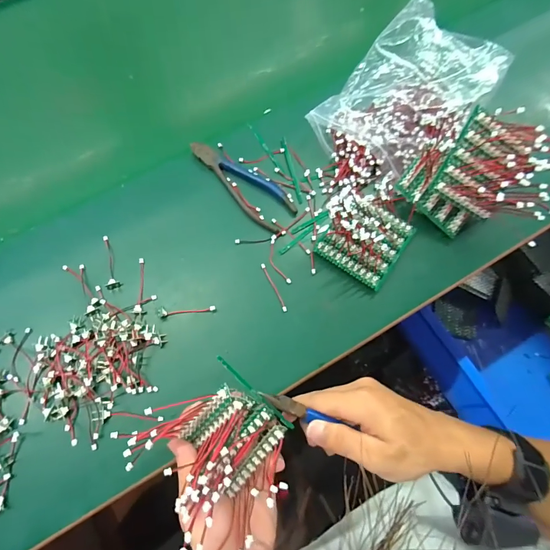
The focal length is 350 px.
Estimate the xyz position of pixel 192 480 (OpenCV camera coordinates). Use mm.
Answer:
(-60, 148, 240)

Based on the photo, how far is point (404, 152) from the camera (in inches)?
16.64

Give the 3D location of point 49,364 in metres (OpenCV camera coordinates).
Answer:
(-0.224, 0.089, 0.336)

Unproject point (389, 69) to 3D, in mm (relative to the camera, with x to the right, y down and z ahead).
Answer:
(142, -255, 472)

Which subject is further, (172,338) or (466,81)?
(466,81)

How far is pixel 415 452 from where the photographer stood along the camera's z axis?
258mm

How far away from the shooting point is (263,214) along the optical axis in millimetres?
410

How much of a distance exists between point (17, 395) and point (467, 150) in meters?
0.513

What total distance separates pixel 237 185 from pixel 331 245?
13.2 cm

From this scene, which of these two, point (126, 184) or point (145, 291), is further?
point (126, 184)

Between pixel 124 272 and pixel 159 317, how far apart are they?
66mm

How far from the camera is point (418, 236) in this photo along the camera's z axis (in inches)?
15.87

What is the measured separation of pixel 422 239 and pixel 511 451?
0.220 metres

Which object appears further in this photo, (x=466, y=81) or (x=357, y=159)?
(x=466, y=81)

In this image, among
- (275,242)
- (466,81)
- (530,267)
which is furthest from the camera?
(530,267)

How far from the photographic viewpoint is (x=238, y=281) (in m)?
0.381

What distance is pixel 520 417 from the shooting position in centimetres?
72.5

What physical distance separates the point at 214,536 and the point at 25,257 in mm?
347

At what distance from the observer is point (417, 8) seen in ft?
1.525

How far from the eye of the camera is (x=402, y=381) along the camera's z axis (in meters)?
0.717

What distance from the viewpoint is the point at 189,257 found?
393 millimetres

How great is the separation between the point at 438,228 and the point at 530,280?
51.0 centimetres

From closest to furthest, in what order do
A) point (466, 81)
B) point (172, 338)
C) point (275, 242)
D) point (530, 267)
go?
point (172, 338) → point (275, 242) → point (466, 81) → point (530, 267)
